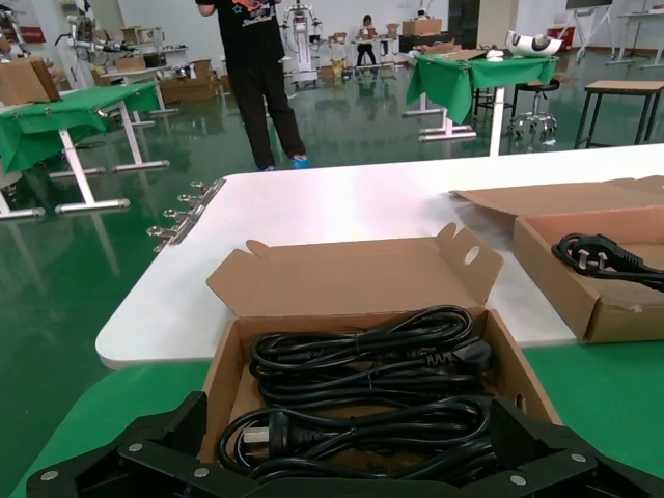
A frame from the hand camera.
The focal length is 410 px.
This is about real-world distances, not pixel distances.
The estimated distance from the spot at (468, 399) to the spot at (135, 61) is 593.3 centimeters.
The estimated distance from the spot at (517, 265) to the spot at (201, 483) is 46.2 centimeters.
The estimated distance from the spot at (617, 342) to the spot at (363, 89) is 618.6 centimeters.
